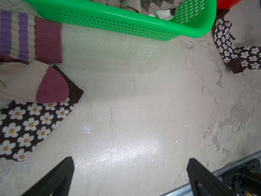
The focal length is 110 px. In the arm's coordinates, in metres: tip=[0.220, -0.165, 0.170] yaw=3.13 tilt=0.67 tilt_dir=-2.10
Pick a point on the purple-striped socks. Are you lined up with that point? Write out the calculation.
Purple-striped socks: pixel (6, 33)
Going straight down, the gripper lands at: (107, 132)
Error right in the image ~ -0.162 m
Error up in the image ~ 0.155 m
Image right, in the arm's axes = (cos(yaw), sin(yaw)) = (cos(3.13), sin(3.13)) = (-1.000, 0.012)
Image up, in the arm's axes = (-sin(yaw), cos(yaw)) = (-0.012, -1.000)
Move = error right * image right + error up * image up = -0.162 * (-1.000, 0.012) + 0.155 * (-0.012, -1.000) = (0.160, -0.157) m
Goal = tip + move = (0.220, -0.165) + (0.160, -0.157) = (0.380, -0.322) m
Length of the move = sqrt(0.160**2 + (-0.157)**2) = 0.224 m
Lined up (within 0.02 m)? 0.224 >= 0.02, so no
